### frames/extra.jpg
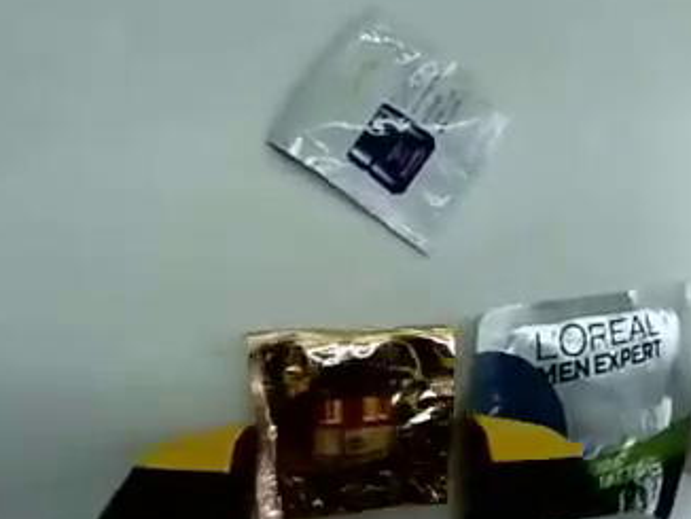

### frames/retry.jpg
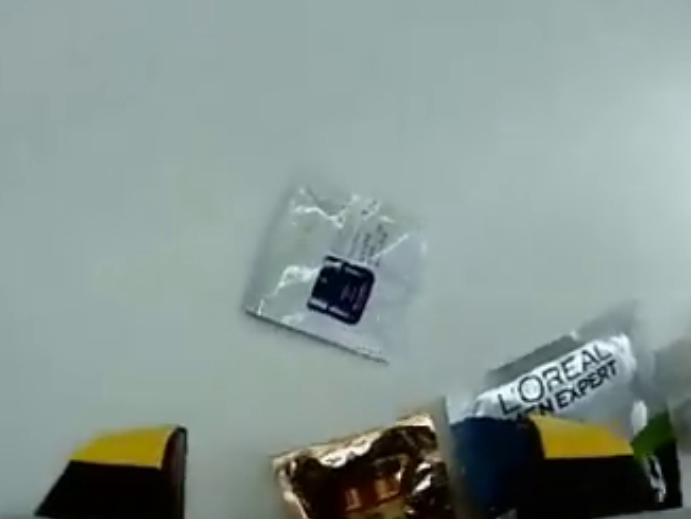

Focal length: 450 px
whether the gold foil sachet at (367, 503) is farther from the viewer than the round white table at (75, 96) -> no
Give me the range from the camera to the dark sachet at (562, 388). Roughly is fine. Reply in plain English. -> Approximately 18cm.
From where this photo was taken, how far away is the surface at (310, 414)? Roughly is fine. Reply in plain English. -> Its depth is about 16cm.
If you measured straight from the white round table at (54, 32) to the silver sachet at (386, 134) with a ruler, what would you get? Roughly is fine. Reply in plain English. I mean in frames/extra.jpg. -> Roughly 13cm in a straight line.
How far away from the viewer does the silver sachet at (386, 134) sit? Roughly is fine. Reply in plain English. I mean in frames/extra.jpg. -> Looks like 14cm.
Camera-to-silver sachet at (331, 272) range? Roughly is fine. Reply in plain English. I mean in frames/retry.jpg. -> About 18cm.
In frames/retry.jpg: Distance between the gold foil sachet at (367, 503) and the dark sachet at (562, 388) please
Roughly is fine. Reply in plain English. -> roughly 10cm
